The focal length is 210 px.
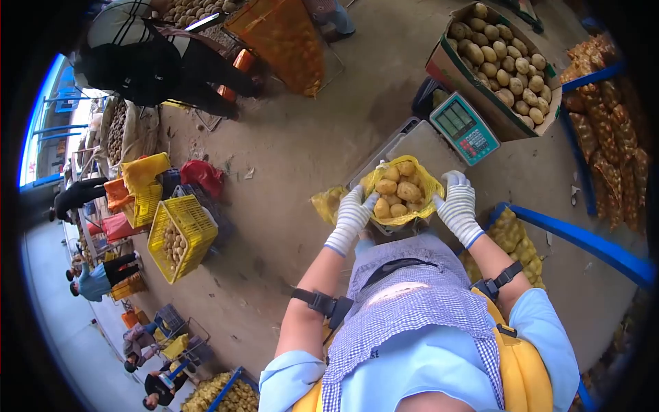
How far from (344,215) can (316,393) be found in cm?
33.0

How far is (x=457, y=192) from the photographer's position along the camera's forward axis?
380 millimetres

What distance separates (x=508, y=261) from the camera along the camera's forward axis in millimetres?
319

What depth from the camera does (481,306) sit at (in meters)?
0.203

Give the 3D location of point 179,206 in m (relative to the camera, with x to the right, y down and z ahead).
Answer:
(-0.970, -0.027, 0.987)

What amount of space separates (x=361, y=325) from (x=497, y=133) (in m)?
0.726

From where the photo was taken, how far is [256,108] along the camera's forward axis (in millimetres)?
1217

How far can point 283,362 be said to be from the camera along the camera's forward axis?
0.703ft

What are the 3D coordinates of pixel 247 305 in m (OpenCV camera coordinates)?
(-0.812, 0.816, 1.569)

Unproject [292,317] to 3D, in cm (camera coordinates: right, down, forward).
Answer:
(-8.4, 18.3, 32.6)

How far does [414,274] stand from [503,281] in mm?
192

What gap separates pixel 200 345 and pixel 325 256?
2644 mm

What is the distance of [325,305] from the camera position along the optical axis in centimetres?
36.0

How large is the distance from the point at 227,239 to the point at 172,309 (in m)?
1.686

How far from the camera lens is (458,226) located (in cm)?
37.9

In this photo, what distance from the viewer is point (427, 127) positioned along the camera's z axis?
2.064ft

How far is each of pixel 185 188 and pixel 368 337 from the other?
1.574m

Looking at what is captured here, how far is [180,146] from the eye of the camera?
1413mm
